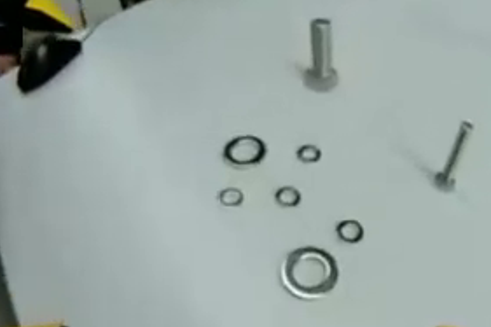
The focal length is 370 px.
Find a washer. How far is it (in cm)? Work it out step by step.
Position in the image: (306, 252)
Edge pixels: (280, 273), (338, 273)
Apparent span = 338 - 280 = 58 px
Physical span ≈ 3.6 cm
Depth = focal length * physical span / apparent span = 370 * 3.6 / 58 = 23.0 cm
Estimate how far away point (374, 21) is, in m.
0.42
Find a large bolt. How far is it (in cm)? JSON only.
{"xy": [320, 77], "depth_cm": 33.3}
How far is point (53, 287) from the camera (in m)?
0.24
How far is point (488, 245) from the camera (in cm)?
20.7
